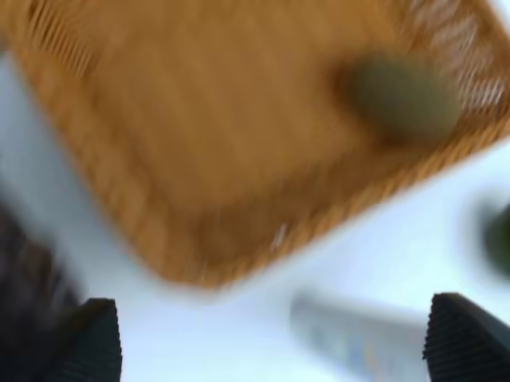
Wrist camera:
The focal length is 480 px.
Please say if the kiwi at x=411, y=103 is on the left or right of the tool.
right
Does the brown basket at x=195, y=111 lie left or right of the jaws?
left
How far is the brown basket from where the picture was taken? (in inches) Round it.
13 in
